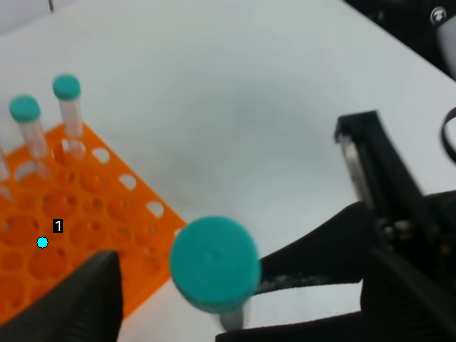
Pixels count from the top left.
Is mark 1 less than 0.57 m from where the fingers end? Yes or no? yes
